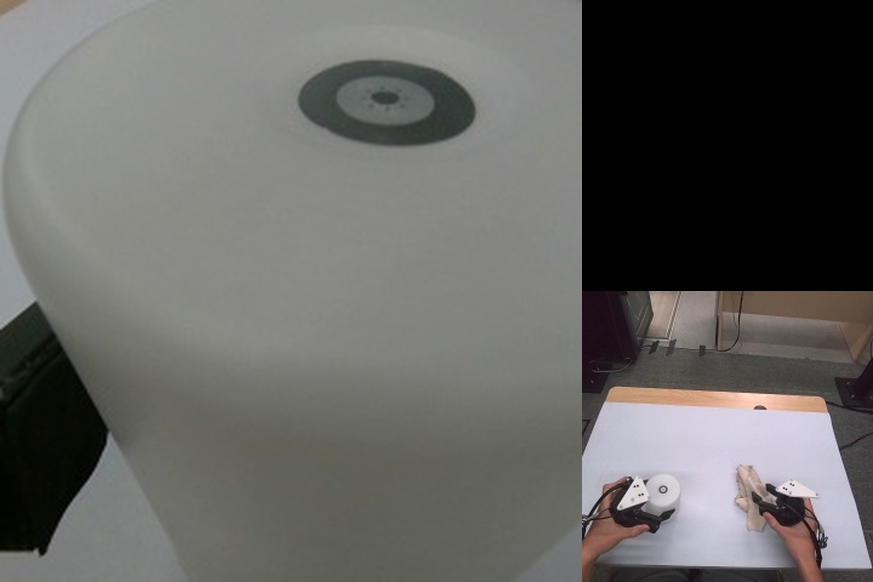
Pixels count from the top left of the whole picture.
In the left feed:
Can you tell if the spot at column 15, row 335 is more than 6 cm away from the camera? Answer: Yes
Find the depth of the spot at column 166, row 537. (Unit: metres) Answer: About 0.157 m
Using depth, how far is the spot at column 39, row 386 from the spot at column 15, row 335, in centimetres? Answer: About 1.0 cm
